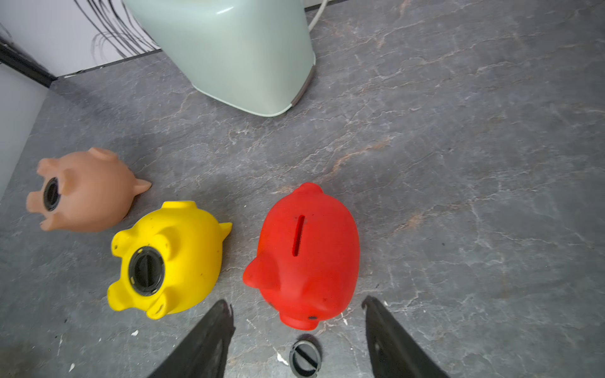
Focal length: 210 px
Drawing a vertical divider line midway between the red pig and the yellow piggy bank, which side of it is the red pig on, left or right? Right.
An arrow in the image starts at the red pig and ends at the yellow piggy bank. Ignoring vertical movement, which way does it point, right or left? Left.
